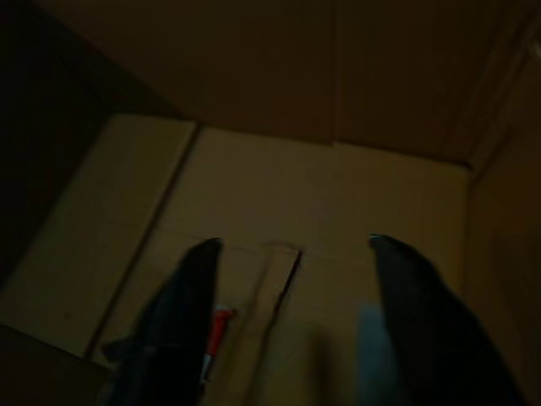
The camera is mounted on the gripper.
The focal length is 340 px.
I want the depth gap: how far behind the spot at pixel <187, 269> is the spot at pixel <52, 221>, in cm? Just the number.
=> 22.2
Distance from camera to the spot at pixel <360, 102>: does it exceed 30 centimetres?
=> no
Is the spot at pixel <104, 219> in excess of 60 centimetres from the lens?
=> no
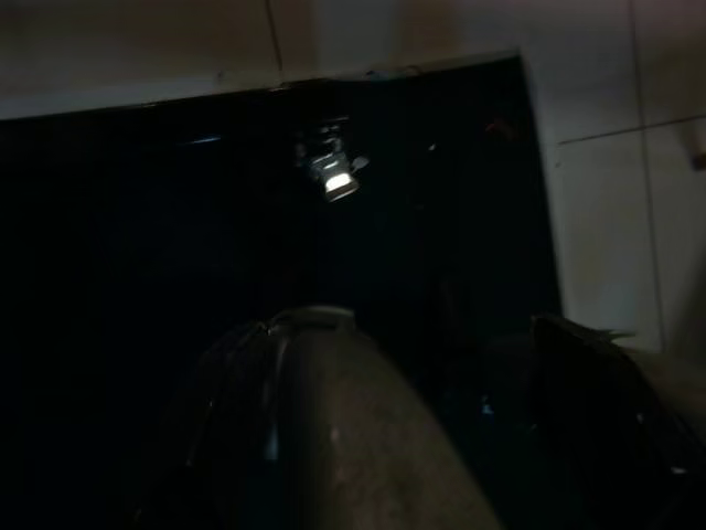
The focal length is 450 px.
Distance from camera to the spot at pixel <178, 95>: does it exceed 30 centimetres?
=> yes
Is the spot at pixel <544, 77> in excess of 47 centimetres from the lens?
=> yes
